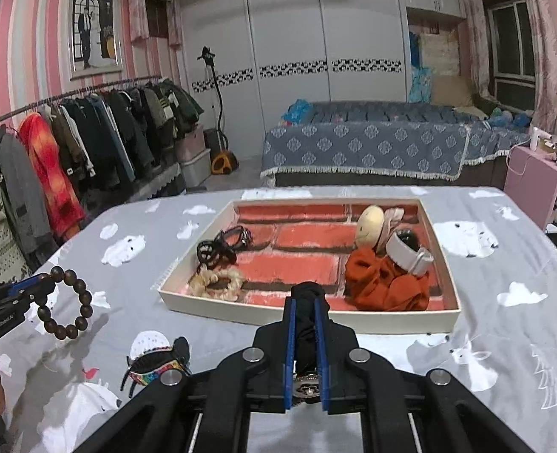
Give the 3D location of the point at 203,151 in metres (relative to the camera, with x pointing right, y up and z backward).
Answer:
(-0.943, 0.939, -3.099)

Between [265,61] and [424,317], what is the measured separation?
356.4 centimetres

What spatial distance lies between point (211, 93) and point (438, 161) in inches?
120.85

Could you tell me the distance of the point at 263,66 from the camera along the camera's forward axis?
299.1cm

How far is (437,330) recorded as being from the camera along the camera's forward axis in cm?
20.4

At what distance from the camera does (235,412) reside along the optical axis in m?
0.047

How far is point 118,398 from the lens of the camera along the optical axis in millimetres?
190

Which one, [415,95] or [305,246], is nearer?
[305,246]

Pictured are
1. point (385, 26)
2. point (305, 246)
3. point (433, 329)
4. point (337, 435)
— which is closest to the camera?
point (337, 435)

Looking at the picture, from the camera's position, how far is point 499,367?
0.148 meters

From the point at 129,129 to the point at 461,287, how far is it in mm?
2062

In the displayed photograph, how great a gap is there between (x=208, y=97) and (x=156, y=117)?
1.600m

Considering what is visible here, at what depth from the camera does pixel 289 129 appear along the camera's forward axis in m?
1.458

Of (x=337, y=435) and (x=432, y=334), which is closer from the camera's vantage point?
(x=337, y=435)

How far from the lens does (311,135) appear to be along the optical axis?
4.755 ft

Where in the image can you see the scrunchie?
(308, 310)

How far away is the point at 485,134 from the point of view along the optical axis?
120.3cm

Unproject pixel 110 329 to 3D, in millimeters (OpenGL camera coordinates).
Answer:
(-228, -132, -280)
